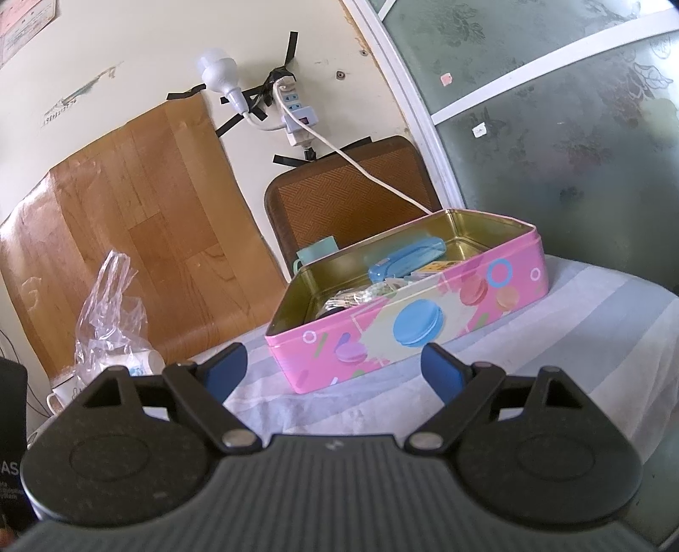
Out of the spot at pixel (388, 290) and the spot at pixel (373, 230), which is closer in?
Options: the spot at pixel (373, 230) | the spot at pixel (388, 290)
the spot at pixel (388, 290)
the depth at the spot at pixel (161, 249)?
Options: 37 centimeters | 14 centimeters | 61 centimeters | 23 centimeters
61 centimeters
How far does the camera sit from the spot at pixel (413, 103)?
Options: 36 centimeters | 61 centimeters | 21 centimeters | 12 centimeters
61 centimeters
